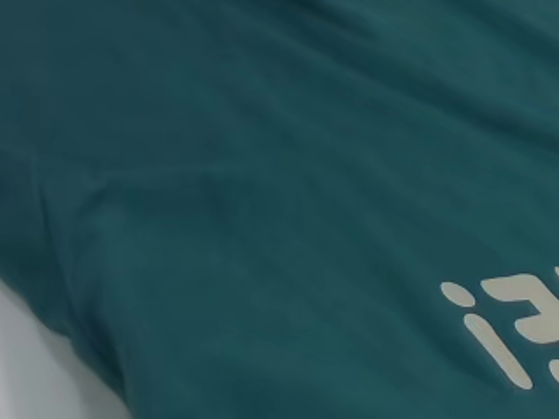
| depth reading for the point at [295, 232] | 35.6 cm. |
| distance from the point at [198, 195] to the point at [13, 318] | 8.8 cm. |
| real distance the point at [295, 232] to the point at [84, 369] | 10.2 cm. |
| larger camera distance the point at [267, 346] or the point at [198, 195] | The point at [198, 195]. |
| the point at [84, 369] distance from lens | 27.8 cm. |
